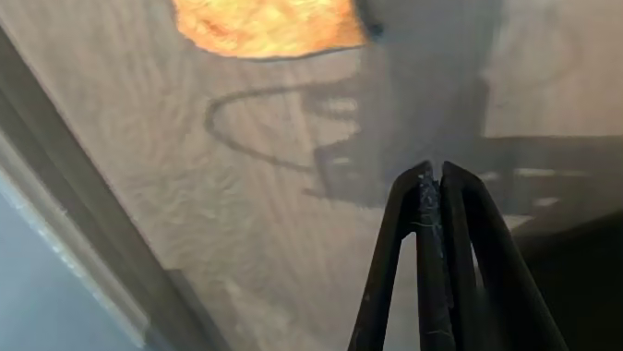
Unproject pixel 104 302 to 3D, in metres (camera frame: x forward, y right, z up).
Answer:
(0.559, -0.183, -0.115)

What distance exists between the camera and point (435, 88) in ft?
1.477

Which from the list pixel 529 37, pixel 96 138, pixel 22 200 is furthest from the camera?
pixel 96 138

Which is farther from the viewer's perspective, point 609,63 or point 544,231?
point 544,231

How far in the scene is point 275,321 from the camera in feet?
2.352

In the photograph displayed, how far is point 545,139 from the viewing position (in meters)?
0.479

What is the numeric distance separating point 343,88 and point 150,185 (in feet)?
0.665

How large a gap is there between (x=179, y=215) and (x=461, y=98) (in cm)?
28.3

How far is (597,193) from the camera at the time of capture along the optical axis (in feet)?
1.708

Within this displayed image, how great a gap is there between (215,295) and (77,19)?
34.8 centimetres

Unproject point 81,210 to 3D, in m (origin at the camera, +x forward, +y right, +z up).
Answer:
(0.515, -0.185, -0.030)

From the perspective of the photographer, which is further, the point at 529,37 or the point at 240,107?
the point at 240,107

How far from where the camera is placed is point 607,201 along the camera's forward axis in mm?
527

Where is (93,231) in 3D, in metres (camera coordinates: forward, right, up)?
(0.528, -0.180, -0.048)

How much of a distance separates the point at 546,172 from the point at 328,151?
0.190 metres

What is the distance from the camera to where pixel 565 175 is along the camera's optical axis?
1.660 feet

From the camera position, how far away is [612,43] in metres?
0.408

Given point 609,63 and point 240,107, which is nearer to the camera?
point 609,63

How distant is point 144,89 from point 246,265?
0.233m

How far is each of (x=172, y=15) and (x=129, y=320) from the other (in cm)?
30.8

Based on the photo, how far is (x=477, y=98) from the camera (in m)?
0.454

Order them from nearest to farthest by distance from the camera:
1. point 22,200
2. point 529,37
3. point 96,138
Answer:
point 529,37 → point 22,200 → point 96,138

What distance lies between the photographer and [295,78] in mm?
453
